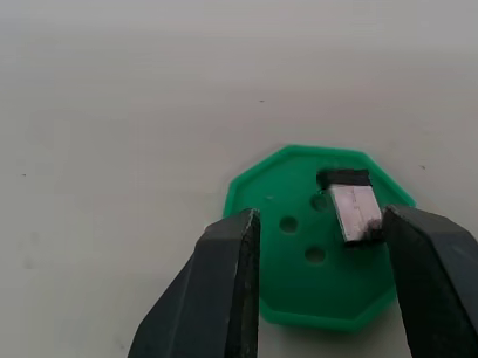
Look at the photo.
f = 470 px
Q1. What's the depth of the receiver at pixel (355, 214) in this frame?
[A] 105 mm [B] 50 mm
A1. A

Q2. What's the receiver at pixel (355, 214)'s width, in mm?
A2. 10 mm

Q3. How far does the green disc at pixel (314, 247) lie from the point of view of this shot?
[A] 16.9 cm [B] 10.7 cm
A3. B

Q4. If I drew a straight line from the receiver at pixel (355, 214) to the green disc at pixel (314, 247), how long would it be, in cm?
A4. 1.2 cm

